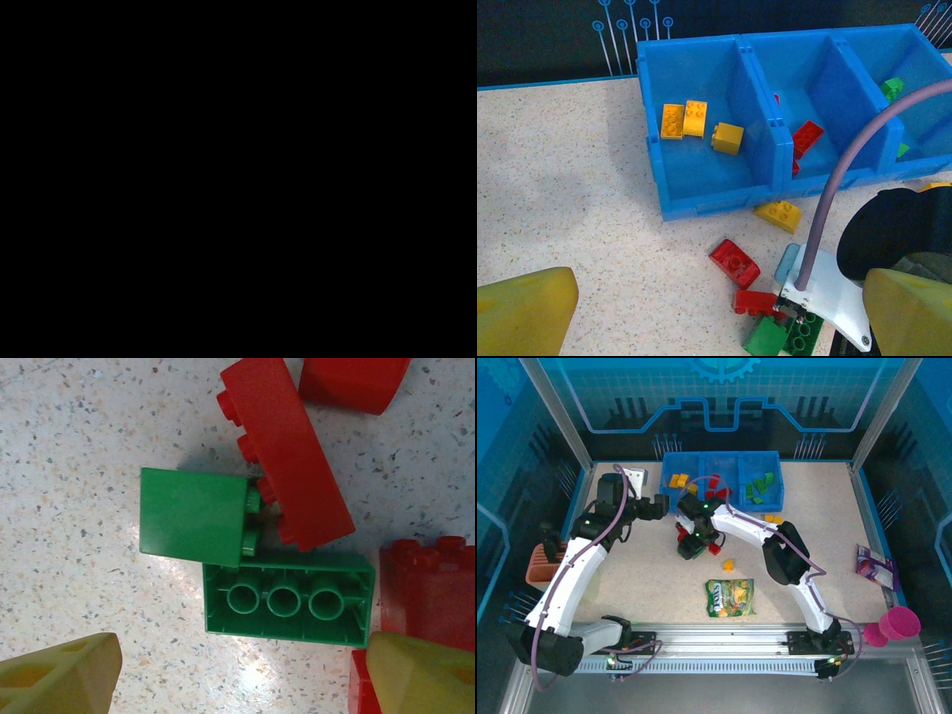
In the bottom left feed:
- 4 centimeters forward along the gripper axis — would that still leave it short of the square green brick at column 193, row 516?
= No.
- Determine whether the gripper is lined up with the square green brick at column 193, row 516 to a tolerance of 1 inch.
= No.
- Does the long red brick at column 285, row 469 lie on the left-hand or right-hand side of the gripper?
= right
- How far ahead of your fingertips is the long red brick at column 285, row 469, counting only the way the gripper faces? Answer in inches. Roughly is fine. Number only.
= 1
